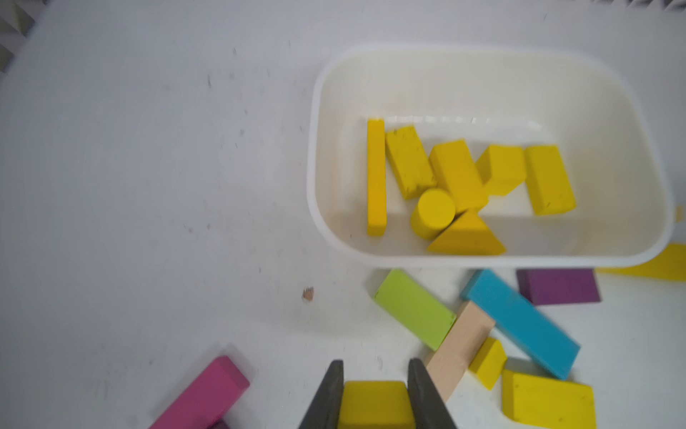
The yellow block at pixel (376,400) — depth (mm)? 74 mm
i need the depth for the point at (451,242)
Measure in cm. 19.8 cm
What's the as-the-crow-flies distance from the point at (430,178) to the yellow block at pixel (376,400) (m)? 0.174 m
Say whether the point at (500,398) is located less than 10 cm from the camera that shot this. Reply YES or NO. NO
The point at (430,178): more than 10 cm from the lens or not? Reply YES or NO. YES
